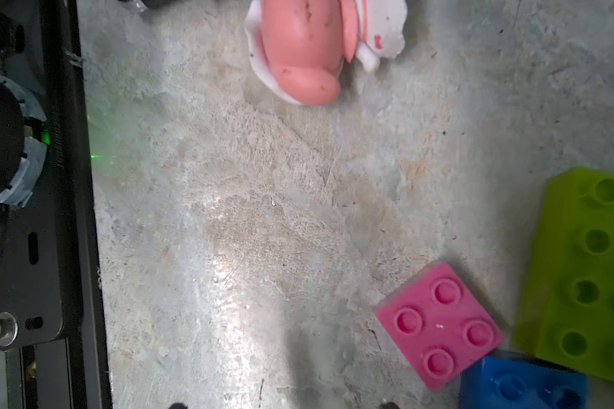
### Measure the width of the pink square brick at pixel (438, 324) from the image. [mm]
31 millimeters

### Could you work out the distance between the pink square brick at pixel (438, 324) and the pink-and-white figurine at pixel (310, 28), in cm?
11.0 centimeters

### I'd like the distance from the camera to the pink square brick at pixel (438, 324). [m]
0.114 meters

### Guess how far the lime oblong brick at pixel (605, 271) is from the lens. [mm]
106 millimeters

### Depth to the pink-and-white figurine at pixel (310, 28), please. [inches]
4.7 inches

